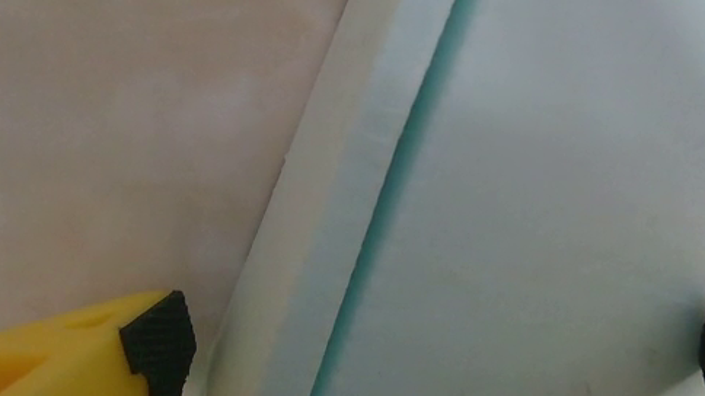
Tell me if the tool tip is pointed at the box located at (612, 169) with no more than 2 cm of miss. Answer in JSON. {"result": false}
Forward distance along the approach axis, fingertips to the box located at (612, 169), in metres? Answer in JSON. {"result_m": 0.005}
